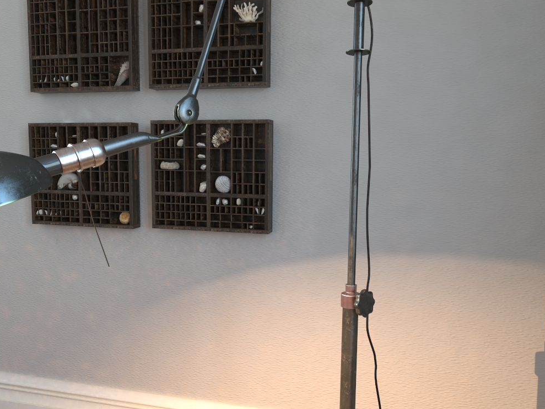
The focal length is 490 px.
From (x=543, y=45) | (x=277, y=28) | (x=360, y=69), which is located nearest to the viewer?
(x=360, y=69)

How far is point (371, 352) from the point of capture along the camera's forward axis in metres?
1.76

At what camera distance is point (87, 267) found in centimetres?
204

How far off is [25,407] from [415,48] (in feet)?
7.01

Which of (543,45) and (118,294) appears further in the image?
(118,294)

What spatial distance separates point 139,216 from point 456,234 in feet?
3.93

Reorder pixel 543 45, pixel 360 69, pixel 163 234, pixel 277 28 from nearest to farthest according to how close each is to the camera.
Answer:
pixel 360 69 → pixel 543 45 → pixel 277 28 → pixel 163 234

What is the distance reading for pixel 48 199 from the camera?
6.59ft

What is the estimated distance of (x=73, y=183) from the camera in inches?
77.8

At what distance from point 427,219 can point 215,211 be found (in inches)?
30.1

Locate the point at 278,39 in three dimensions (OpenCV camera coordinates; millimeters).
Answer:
(20, -605, 1797)

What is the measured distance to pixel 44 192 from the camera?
200 centimetres

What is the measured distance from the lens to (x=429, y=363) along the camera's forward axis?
171 centimetres

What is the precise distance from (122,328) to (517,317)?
1.49 m

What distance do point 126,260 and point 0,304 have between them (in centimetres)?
66

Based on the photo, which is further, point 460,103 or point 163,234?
point 163,234

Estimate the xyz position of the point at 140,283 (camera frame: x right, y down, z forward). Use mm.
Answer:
(-534, 320, 1985)

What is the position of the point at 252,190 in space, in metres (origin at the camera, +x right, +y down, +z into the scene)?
(-0.07, -0.05, 1.78)

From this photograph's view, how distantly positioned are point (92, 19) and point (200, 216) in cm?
89

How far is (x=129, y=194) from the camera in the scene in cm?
191

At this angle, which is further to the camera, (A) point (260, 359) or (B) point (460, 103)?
(A) point (260, 359)

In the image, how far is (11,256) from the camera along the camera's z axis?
7.02ft

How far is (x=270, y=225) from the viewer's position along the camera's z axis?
1.80 meters
